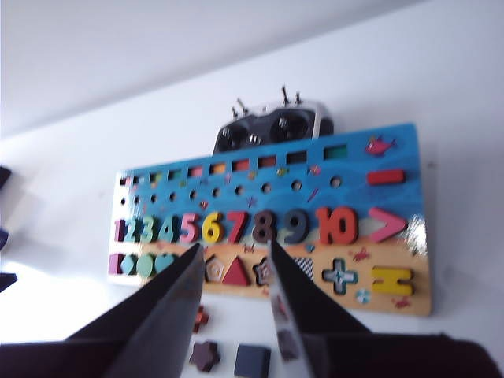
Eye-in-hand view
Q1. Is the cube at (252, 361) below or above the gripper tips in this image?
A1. below

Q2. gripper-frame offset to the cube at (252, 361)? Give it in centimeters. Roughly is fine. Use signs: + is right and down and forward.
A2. (0, 22, 14)

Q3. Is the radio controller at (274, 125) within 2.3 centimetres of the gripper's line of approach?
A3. nope

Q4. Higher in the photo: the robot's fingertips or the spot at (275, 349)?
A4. the robot's fingertips

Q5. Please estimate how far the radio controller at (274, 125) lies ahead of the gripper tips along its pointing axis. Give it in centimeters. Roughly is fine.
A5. 33

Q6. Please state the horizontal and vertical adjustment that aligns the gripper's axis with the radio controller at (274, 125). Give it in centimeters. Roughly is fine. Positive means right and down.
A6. (3, 4)

